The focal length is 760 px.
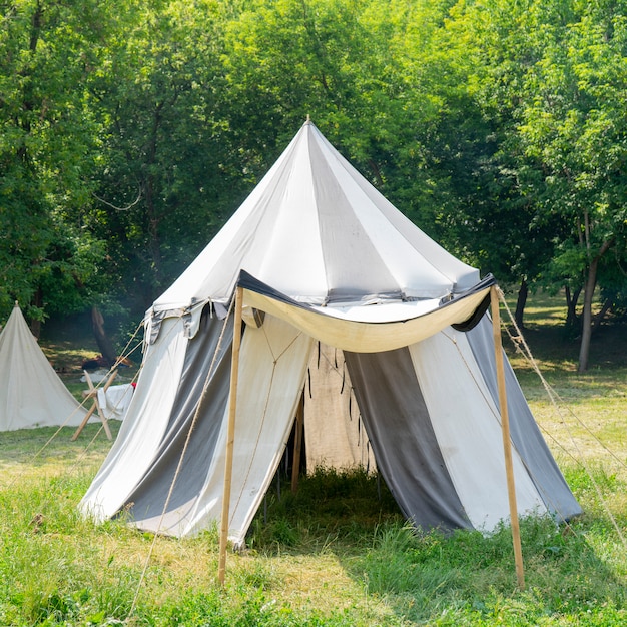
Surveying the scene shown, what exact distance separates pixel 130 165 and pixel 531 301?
16.0 metres

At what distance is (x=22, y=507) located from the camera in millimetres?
5551

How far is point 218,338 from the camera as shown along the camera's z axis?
561 cm

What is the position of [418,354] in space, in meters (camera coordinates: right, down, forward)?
(0.77, 0.30, 5.61)

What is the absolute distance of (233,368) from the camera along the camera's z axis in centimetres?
423

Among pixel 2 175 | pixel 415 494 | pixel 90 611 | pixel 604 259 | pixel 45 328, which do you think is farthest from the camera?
pixel 45 328

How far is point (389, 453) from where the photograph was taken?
211 inches

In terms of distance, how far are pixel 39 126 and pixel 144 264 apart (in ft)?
20.9

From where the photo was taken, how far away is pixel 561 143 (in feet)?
48.3

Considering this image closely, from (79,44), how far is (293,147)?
8.54m

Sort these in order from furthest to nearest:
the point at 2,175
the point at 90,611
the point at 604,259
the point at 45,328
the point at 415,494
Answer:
the point at 45,328 → the point at 604,259 → the point at 2,175 → the point at 415,494 → the point at 90,611

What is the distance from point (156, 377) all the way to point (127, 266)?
1342cm

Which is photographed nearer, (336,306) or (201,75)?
(336,306)

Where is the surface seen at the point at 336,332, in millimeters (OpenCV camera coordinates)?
(134, 111, 4523)

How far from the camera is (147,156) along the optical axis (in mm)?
17344

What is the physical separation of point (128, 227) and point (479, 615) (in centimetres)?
1628

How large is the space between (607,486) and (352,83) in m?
12.8

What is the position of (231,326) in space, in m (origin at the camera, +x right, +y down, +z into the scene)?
(-0.59, 0.09, 5.51)

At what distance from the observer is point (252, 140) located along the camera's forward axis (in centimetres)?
1766

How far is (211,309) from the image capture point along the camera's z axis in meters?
5.62

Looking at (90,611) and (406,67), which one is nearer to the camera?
(90,611)

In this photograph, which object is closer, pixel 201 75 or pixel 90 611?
pixel 90 611

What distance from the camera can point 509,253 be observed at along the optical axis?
1756cm
